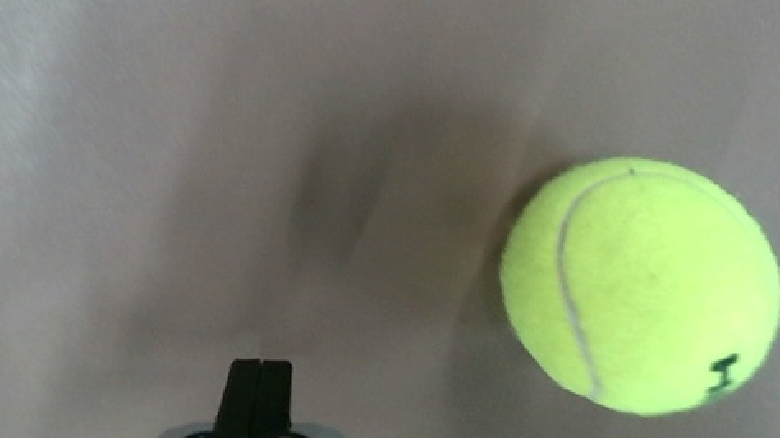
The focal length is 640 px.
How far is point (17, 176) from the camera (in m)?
0.150
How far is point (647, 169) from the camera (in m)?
0.150
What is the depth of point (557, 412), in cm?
19.1
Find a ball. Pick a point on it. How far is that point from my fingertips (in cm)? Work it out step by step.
Where the fingertips would meet: pixel (259, 396), depth ≈ 16.4 cm
Ball: pixel (642, 289), depth ≈ 13.7 cm
Ahead = object depth - fingertip depth = 13.7 - 16.4 = -2.7 cm
Right of the fingertips ≈ 8.5 cm
Down from the fingertips ≈ -3.3 cm
Total distance = √(ahead² + right² + down²) = √((-2.7)² + 8.5² + (-3.3)²) = 9.5 cm
